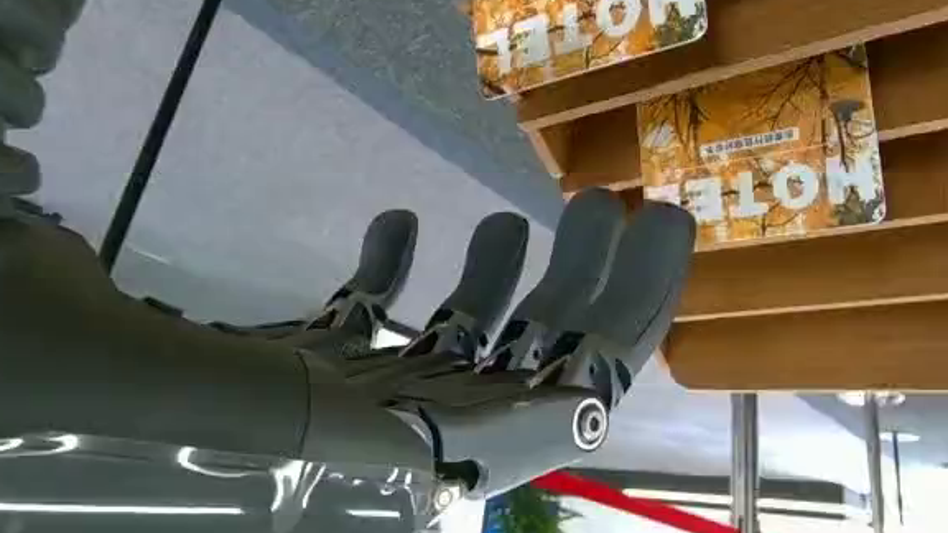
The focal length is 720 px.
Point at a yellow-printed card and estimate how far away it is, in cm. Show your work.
Position in the image: (761, 143)
Edge pixels: (643, 167), (876, 133)
Size in pixels = √((876 - 643)² + (167 - 133)²) = 235 px
Real size ≈ 5.1 cm
Distance = focal length · real size / size in pixels = 720 · 5.1 / 235 = 15.6 cm
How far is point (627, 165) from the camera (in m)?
0.180
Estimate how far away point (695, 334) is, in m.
0.225
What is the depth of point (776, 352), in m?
0.210
